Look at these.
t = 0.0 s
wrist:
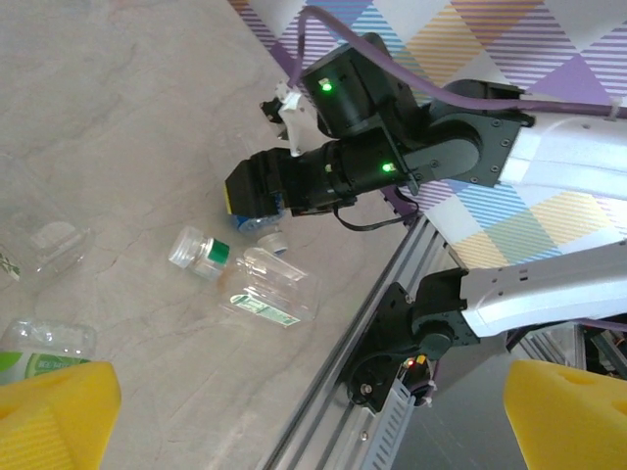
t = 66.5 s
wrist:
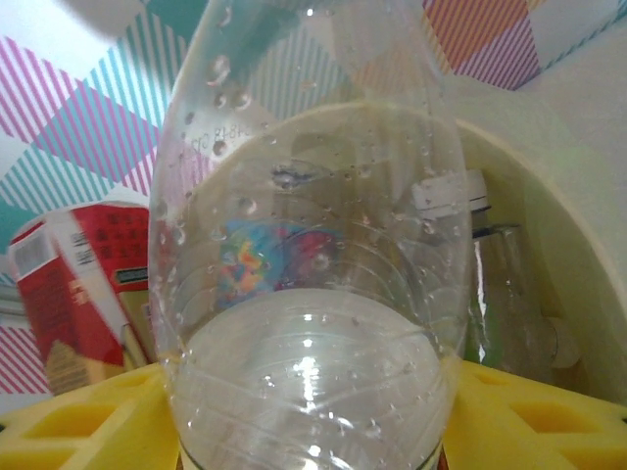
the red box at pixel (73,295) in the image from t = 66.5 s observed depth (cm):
17.5
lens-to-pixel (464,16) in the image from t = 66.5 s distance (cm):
37.6
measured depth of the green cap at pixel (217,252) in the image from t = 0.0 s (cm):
37.9
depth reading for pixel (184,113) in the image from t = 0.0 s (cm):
49.3
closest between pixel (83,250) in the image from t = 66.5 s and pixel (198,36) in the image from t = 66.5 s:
pixel (83,250) in the image from t = 66.5 s
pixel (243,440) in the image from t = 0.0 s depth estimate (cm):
36.5
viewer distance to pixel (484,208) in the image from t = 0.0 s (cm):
70.3
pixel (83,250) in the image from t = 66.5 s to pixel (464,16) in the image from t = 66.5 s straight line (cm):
39.6
